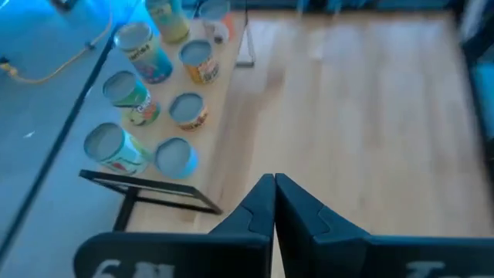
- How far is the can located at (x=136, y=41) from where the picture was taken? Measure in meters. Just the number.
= 0.426
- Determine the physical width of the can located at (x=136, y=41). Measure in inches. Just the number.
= 2.4
